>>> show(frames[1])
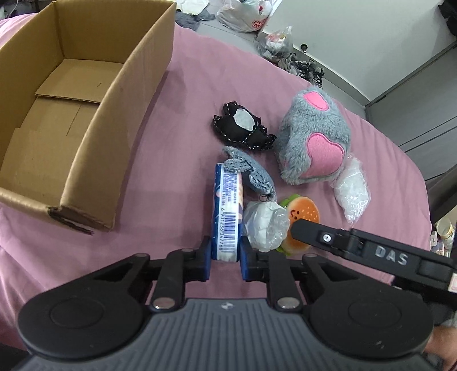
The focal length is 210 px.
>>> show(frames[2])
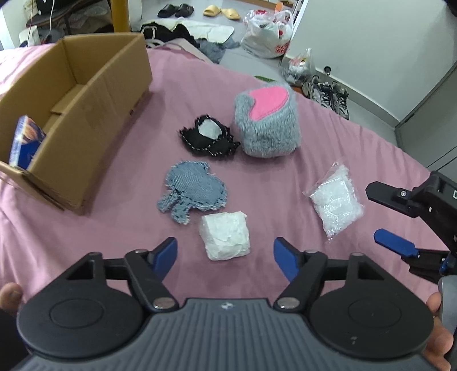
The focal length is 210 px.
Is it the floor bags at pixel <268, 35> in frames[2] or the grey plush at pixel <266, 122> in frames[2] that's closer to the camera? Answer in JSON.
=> {"result": "grey plush"}
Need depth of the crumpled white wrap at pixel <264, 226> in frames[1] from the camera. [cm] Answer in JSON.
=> {"result_cm": 16.0}
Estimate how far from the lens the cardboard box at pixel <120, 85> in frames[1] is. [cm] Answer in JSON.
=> {"result_cm": 9.5}
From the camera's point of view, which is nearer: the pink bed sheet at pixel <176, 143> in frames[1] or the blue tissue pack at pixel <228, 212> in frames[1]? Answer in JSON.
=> {"result": "blue tissue pack"}
